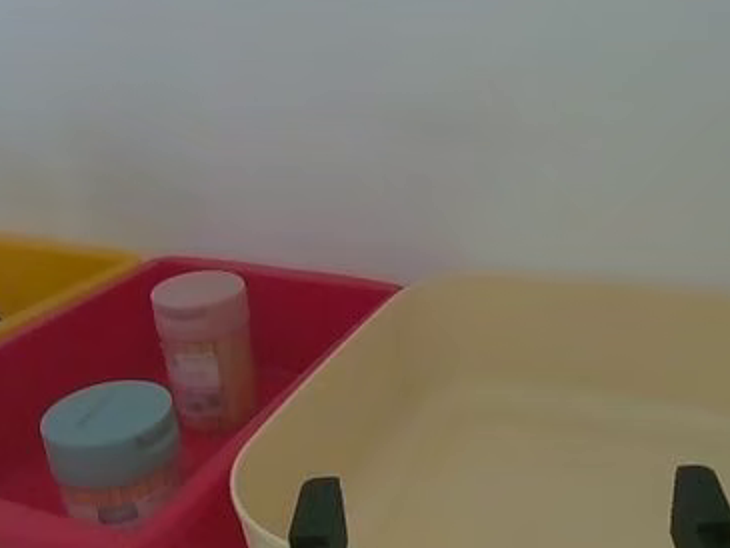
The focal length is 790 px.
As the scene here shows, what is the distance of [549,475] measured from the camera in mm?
396

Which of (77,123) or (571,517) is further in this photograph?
(77,123)

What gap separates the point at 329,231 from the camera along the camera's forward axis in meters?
0.506

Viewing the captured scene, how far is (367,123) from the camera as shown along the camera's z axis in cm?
46.8

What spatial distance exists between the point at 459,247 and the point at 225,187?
15.7 centimetres

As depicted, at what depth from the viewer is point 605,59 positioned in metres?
0.395

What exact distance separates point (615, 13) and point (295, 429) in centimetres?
25.2

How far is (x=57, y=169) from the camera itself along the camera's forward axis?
0.567 meters

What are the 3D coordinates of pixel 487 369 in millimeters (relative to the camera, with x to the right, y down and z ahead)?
(74, 57, 468)

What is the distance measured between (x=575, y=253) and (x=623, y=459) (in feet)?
0.395

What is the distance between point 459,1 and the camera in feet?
1.366

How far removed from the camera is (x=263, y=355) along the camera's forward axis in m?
0.509

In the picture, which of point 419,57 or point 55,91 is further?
point 55,91

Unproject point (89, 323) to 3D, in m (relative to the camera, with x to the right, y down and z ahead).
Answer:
(-0.154, 0.029, 0.468)

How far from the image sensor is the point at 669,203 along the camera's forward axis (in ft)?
1.340

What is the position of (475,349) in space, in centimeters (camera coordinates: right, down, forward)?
(6.6, 4.5, 46.6)

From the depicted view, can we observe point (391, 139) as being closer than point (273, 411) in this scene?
No

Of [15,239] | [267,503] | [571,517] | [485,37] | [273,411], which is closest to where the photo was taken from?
[267,503]

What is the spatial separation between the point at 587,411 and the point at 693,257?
10.7 cm

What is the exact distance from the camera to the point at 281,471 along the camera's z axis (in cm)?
31.8

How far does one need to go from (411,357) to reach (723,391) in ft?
0.587

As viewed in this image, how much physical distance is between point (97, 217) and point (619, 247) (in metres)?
0.352

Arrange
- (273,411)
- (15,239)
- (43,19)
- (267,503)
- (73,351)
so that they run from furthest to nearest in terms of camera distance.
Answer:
(15,239) > (43,19) > (73,351) > (273,411) > (267,503)
